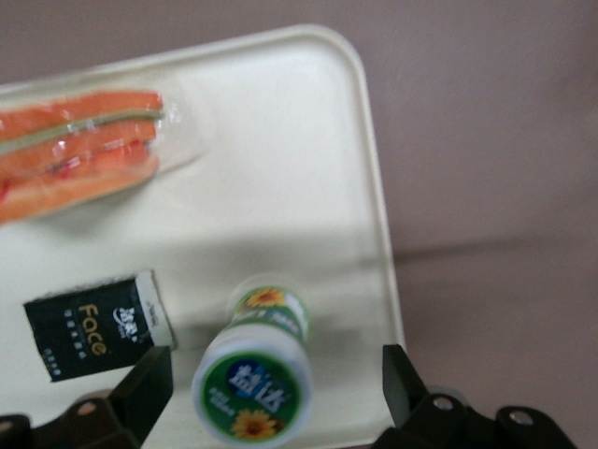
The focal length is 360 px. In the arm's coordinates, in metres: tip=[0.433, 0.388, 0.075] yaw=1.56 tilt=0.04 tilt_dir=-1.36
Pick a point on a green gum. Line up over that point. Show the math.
Green gum: at (254, 369)
Going straight down, the gripper lands at: (281, 343)
Gap right in the image ≈ -0.011 m
Gap up in the image ≈ -0.009 m
Image right, in the arm's axes = (cos(yaw), sin(yaw)) = (cos(1.56), sin(1.56)) = (0.011, 1.000)
Image up, in the arm's axes = (-sin(yaw), cos(yaw)) = (-1.000, 0.011)
Move = gap right · image right + gap up · image up = -0.011 · (0.011, 1.000) + (-0.009) · (-1.000, 0.011) = (0.009, -0.011) m
Goal = tip + move = (0.433, 0.388) + (0.009, -0.011) = (0.442, 0.377) m
Length of the move = √(0.009² + (-0.011)²) = 0.014 m
Lined up before the move (within 0.02 m)? 0.014 < 0.02, so yes
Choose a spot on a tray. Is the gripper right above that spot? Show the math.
Tray: at (319, 195)
Going straight down, the gripper lands at: (281, 343)
Gap right in the image ≈ 0.017 m
Gap up in the image ≈ 0.060 m
Image right, in the arm's axes = (cos(yaw), sin(yaw)) = (cos(1.56), sin(1.56)) = (0.011, 1.000)
Image up, in the arm's axes = (-sin(yaw), cos(yaw)) = (-1.000, 0.011)
Move = gap right · image right + gap up · image up = 0.017 · (0.011, 1.000) + 0.060 · (-1.000, 0.011) = (-0.060, 0.018) m
Goal = tip + move = (0.433, 0.388) + (-0.060, 0.018) = (0.373, 0.406) m
Length of the move = √((-0.060)² + 0.018²) = 0.063 m
Lined up (within 0.02 m)? 0.063 ≥ 0.02, so no
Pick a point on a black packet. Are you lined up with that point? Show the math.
Black packet: at (99, 323)
Going straight down, the gripper lands at: (281, 343)
Gap right in the image ≈ -0.113 m
Gap up in the image ≈ -0.010 m, ignoring height (the point only appears above the landing spot because of the viewpoint)
Image right, in the arm's axes = (cos(yaw), sin(yaw)) = (cos(1.56), sin(1.56)) = (0.011, 1.000)
Image up, in the arm's axes = (-sin(yaw), cos(yaw)) = (-1.000, 0.011)
Move = gap right · image right + gap up · image up = -0.113 · (0.011, 1.000) + (-0.010) · (-1.000, 0.011) = (0.009, -0.113) m
Goal = tip + move = (0.433, 0.388) + (0.009, -0.113) = (0.442, 0.275) m
Length of the move = √(0.009² + (-0.113)²) = 0.113 m
Lined up (within 0.02 m)? 0.113 ≥ 0.02, so no
